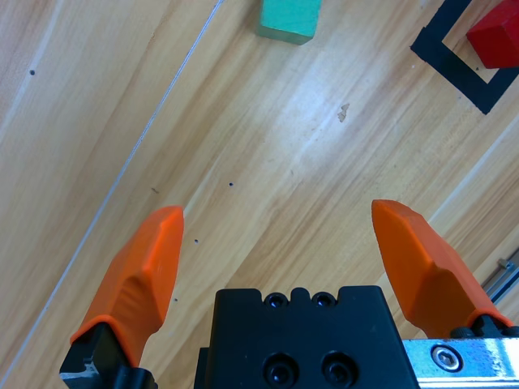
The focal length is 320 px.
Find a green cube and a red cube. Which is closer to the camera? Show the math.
Green cube: at (289, 20), depth ≈ 22.6 cm
Red cube: at (495, 36), depth ≈ 25.2 cm
Depths: 22.6 < 25.2
Closer: green cube
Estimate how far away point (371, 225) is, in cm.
32.8
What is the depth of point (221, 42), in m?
0.263
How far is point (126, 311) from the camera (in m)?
0.087
